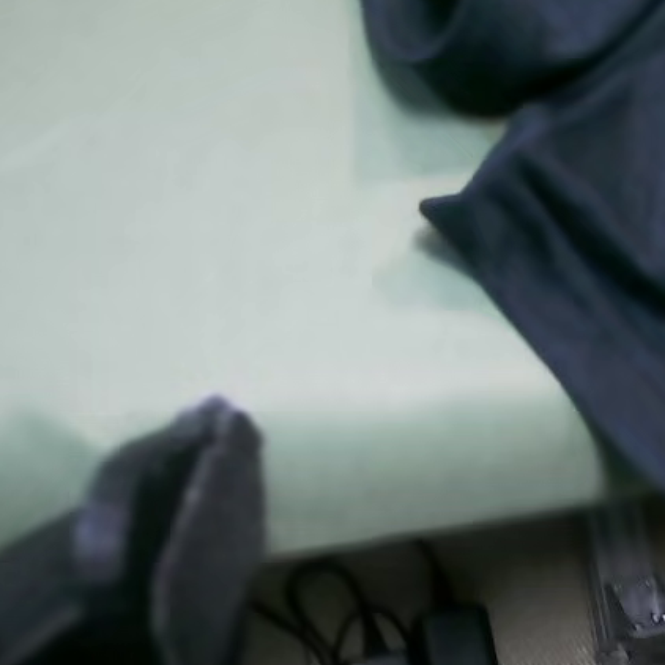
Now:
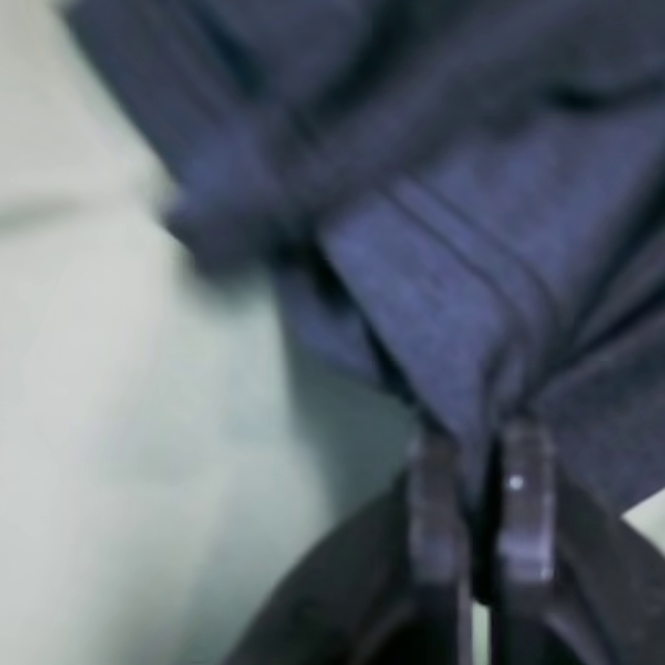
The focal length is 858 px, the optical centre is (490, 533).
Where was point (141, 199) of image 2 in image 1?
out of view
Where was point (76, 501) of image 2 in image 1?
out of view
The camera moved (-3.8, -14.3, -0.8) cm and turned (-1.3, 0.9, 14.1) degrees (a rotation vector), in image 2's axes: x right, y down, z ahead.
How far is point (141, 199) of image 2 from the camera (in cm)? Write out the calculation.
Same point in image 1: out of view, so can't triangulate
Estimated depth: about 19.2 cm
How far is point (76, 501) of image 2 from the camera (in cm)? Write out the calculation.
Same point in image 1: out of view, so can't triangulate
Estimated depth: about 18.5 cm
